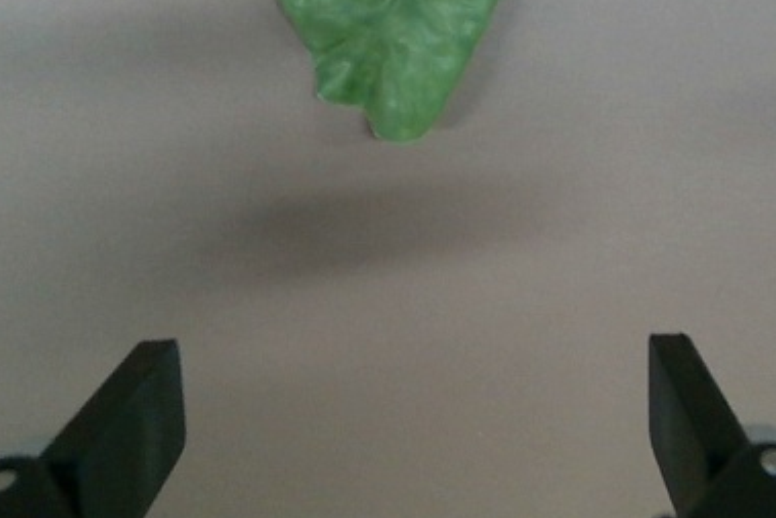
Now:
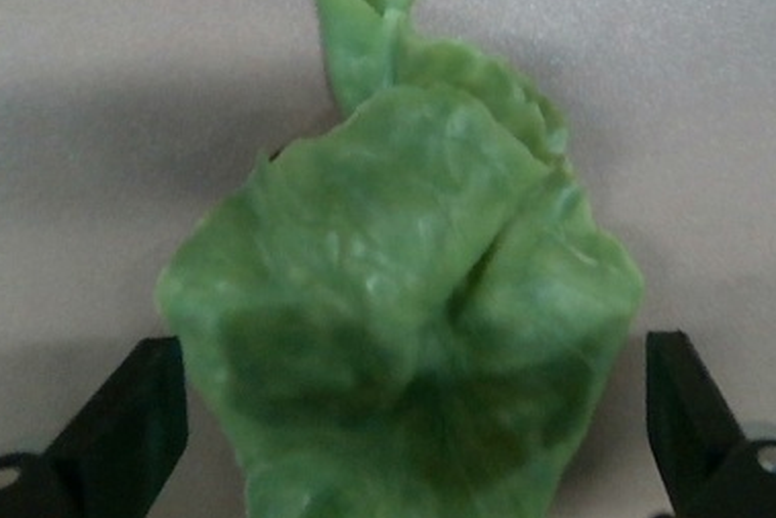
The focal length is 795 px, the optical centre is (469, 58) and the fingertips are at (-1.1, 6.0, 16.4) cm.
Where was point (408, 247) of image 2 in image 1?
out of view
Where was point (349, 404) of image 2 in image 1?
[366, 14]
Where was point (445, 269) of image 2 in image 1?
out of view
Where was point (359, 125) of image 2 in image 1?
out of view
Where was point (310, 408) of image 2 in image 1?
[347, 18]
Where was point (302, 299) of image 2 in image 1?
out of view
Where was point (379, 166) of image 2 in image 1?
out of view
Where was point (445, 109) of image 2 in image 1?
out of view
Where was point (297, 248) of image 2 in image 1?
out of view
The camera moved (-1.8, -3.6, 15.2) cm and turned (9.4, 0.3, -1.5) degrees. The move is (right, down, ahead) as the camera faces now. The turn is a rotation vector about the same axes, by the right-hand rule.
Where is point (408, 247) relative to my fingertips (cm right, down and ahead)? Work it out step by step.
In image 1: out of view, so can't triangulate
Depth: about 14.6 cm
Right of the camera = (x - centre x) * depth / focal length = (408 - 469) * 14.6 / 795 = -1.1 cm
Down from the camera = (y - centre y) * depth / focal length = (247 - 58) * 14.6 / 795 = 3.5 cm
Offset = (right, down, depth) - fingertips = (-1.1, 3.5, 14.6) - (-1.1, 6.0, 16.4) = (0.0, -2.5, -1.8) cm
Between the fingers? no
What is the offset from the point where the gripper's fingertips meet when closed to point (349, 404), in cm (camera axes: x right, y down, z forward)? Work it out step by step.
In image 1: (366, 14)
Lens distortion: small
Corrected for the turn = (366, 14) rotated by (-9.4, -0.3, 1.5) degrees = (361, 142)
Shift in y = 142 - 404 = -262 px
Pixels from centre = 142 - 58 = 84 px
Depth = (focal length * move down - pixels from centre * move ahead) / shift = (795 * (-3.6) - 84 * 15.2) / (-262) = (-2862 - 1276.8) / (-262) = -4138.8 / (-262) = 15.8 cm
Right of the camera = (x - centre x) * depth / focal length = (349 - 469) * 15.8 / 795 = -2.4 cm
Down from the camera = (y - centre y) * depth / focal length = (404 - 58) * 15.8 / 795 = 6.9 cm
Offset = (right, down, depth) - fingertips = (-2.4, 6.9, 15.8) - (-1.1, 6.0, 16.4) = (-1.3, 0.9, -0.6) cm
Between the fingers? yes
